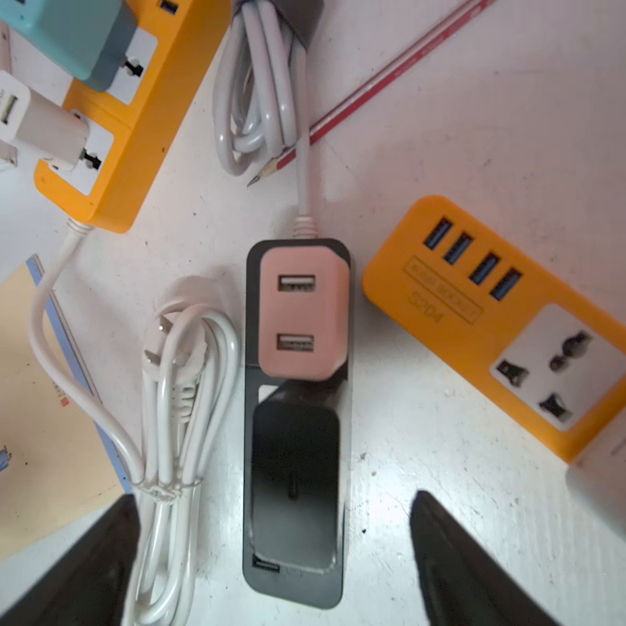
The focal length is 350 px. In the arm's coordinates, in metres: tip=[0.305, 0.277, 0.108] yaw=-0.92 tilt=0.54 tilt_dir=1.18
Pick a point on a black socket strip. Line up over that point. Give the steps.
Black socket strip: pixel (296, 582)
Where the gripper would land: (331, 414)
Error right in the picture ≈ -0.012 m
Error up in the picture ≈ -0.067 m
Picture right, in the arm's axes = (cos(yaw), sin(yaw)) = (cos(-0.92), sin(-0.92)) = (0.606, -0.796)
Picture up, in the arm's axes = (-sin(yaw), cos(yaw)) = (0.796, 0.606)
Move = error right * picture right + error up * picture up = -0.012 * (0.606, -0.796) + (-0.067) * (0.796, 0.606) = (-0.061, -0.031) m
New position = tip + move = (0.305, 0.277) + (-0.061, -0.031) = (0.244, 0.246) m
Length of the move = sqrt((-0.061)^2 + (-0.031)^2) = 0.068 m
Lined up already (within 0.02 m)? 0.068 >= 0.02, so no
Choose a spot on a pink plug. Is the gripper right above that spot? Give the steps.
Pink plug: pixel (303, 320)
Where the gripper would land: (331, 414)
Error right in the picture ≈ 0.001 m
Error up in the picture ≈ 0.049 m
Picture right, in the arm's axes = (cos(yaw), sin(yaw)) = (cos(-0.92), sin(-0.92)) = (0.606, -0.796)
Picture up, in the arm's axes = (-sin(yaw), cos(yaw)) = (0.796, 0.606)
Move = error right * picture right + error up * picture up = 0.001 * (0.606, -0.796) + 0.049 * (0.796, 0.606) = (0.040, 0.029) m
New position = tip + move = (0.305, 0.277) + (0.040, 0.029) = (0.345, 0.306) m
Length of the move = sqrt(0.040^2 + 0.029^2) = 0.049 m
Lined up (within 0.02 m)? 0.049 >= 0.02, so no
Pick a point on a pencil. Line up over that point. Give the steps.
Pencil: pixel (388, 71)
Where the gripper would land: (331, 414)
Error right in the picture ≈ 0.026 m
Error up in the picture ≈ 0.163 m
Picture right, in the arm's axes = (cos(yaw), sin(yaw)) = (cos(-0.92), sin(-0.92)) = (0.606, -0.796)
Picture up, in the arm's axes = (-sin(yaw), cos(yaw)) = (0.796, 0.606)
Move = error right * picture right + error up * picture up = 0.026 * (0.606, -0.796) + 0.163 * (0.796, 0.606) = (0.146, 0.078) m
New position = tip + move = (0.305, 0.277) + (0.146, 0.078) = (0.451, 0.355) m
Length of the move = sqrt(0.146^2 + 0.078^2) = 0.166 m
Lined up already (within 0.02 m)? 0.166 >= 0.02, so no
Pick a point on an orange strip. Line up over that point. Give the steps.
Orange strip: pixel (139, 108)
Where the gripper would land: (331, 414)
Error right in the picture ≈ -0.099 m
Error up in the picture ≈ 0.151 m
Picture right, in the arm's axes = (cos(yaw), sin(yaw)) = (cos(-0.92), sin(-0.92)) = (0.606, -0.796)
Picture up, in the arm's axes = (-sin(yaw), cos(yaw)) = (0.796, 0.606)
Move = error right * picture right + error up * picture up = -0.099 * (0.606, -0.796) + 0.151 * (0.796, 0.606) = (0.060, 0.170) m
New position = tip + move = (0.305, 0.277) + (0.060, 0.170) = (0.365, 0.447) m
Length of the move = sqrt(0.060^2 + 0.170^2) = 0.180 m
Lined up already (within 0.02 m)? 0.180 >= 0.02, so no
